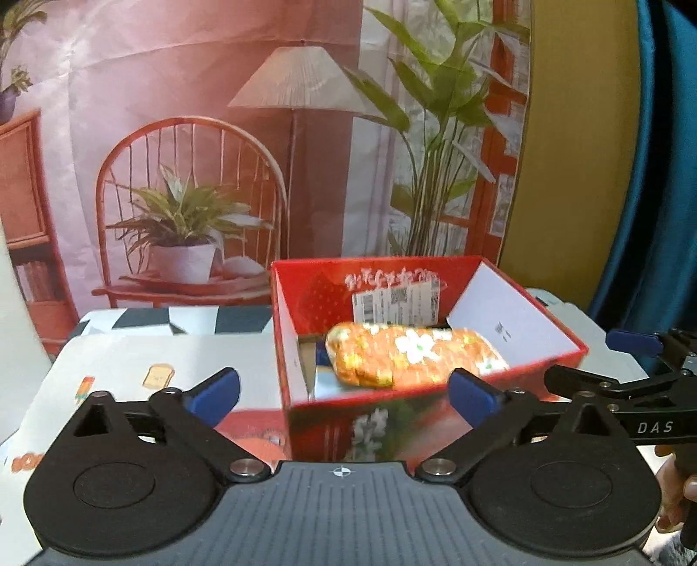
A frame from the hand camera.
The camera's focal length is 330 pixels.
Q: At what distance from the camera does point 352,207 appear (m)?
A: 0.62 metres, roughly.
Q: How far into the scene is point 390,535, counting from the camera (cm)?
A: Close to 4 centimetres.
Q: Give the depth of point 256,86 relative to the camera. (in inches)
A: Looks like 18 inches.
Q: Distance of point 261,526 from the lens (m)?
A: Close to 0.04 metres.
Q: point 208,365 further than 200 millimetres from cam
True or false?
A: true
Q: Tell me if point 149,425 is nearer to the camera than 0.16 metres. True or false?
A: true
